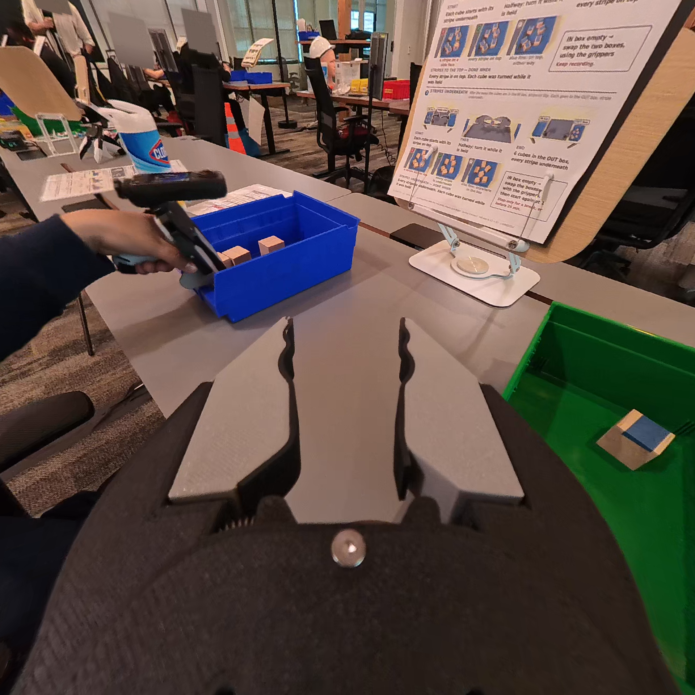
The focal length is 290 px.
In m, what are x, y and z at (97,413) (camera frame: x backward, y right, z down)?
(-1.235, -1.060, 0.280)

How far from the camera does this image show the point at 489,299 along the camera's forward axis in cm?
52.6

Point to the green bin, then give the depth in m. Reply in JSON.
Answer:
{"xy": [586, 361], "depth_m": 0.367}

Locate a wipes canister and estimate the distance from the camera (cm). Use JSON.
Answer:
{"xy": [141, 143], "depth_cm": 67.4}

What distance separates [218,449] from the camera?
0.071m

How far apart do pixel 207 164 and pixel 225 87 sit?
12.080 ft

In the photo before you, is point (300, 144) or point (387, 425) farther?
point (300, 144)

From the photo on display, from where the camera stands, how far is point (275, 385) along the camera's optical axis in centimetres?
9.1

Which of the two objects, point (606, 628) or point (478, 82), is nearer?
point (606, 628)

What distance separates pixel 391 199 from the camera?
8.708ft

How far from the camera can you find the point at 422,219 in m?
0.786

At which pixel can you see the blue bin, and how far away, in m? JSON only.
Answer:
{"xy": [286, 263], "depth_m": 0.475}

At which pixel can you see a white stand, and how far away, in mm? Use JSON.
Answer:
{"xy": [474, 270], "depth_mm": 579}

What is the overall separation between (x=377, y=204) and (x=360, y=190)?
101.35 inches

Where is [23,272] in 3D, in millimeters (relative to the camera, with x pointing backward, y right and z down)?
(-338, -376, -87)

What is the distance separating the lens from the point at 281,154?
4274 mm

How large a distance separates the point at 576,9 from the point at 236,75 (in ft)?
15.752

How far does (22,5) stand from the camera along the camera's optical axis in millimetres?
3273

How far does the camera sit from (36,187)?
0.968m

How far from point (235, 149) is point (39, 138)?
1.801m

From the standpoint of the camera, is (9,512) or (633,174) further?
(9,512)

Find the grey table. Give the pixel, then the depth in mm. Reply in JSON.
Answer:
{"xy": [357, 312], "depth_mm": 506}
